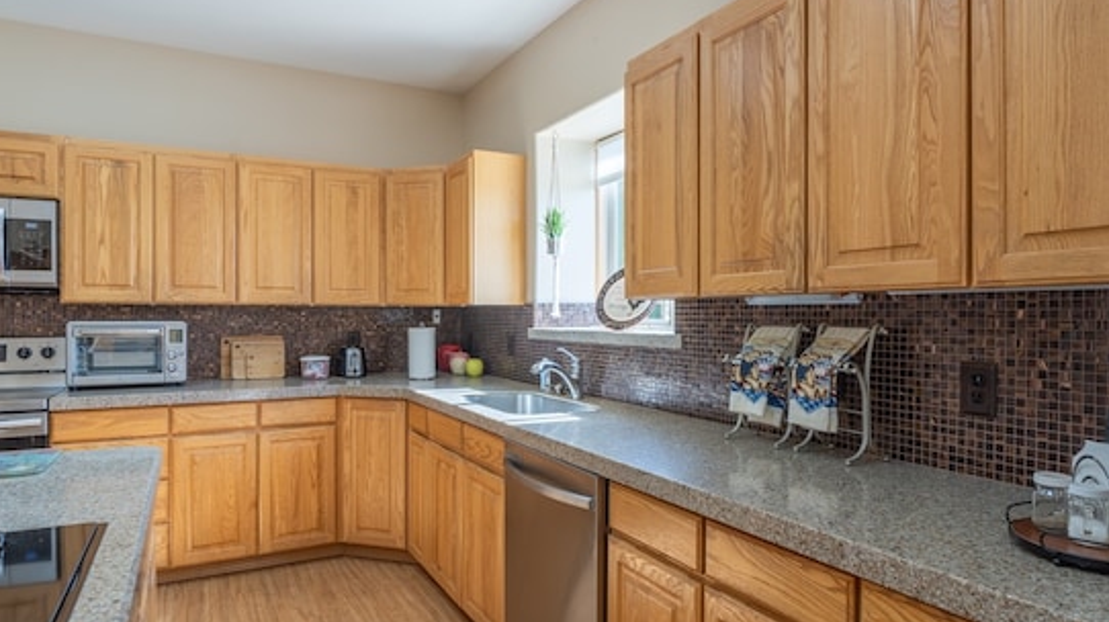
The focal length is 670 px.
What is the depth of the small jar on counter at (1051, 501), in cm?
112.6
